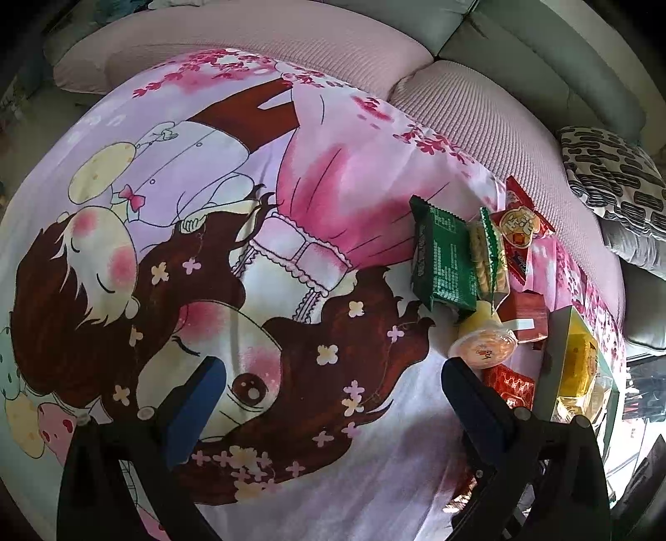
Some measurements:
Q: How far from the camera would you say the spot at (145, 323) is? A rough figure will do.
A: Approx. 5 in
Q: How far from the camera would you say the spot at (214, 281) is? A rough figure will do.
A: Approx. 5 in
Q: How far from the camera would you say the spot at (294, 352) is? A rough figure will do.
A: Approx. 5 in
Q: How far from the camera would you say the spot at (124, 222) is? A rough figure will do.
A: Approx. 5 in
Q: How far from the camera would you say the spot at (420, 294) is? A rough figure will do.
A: Approx. 6 in
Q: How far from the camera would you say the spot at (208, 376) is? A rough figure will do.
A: Approx. 4 in
